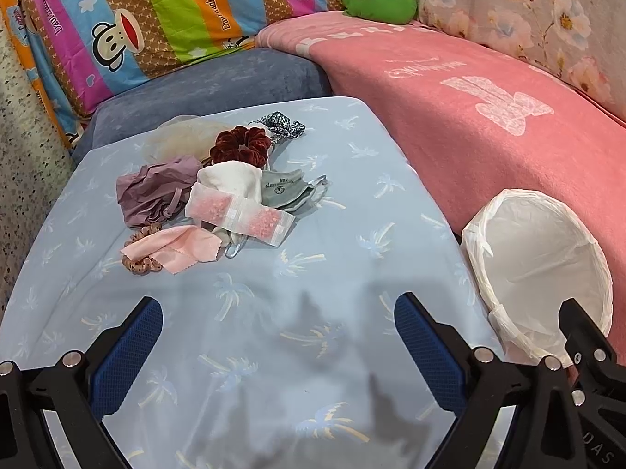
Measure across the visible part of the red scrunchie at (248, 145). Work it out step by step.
Real size ~ 6.7 cm
Opposite edges: (215, 143), (267, 148)
Size in the image = sqrt((267 - 215)**2 + (148 - 143)**2) = 52 px
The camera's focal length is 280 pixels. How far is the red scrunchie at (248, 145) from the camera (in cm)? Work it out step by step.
Depth = focal length * real size / size in the image = 280 * 6.7 / 52 = 36.1 cm
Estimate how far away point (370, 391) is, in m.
0.195
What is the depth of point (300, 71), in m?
0.773
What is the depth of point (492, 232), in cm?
33.7
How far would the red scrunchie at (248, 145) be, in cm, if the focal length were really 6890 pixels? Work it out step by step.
Depth = focal length * real size / size in the image = 6890 * 6.7 / 52 = 887.8 cm
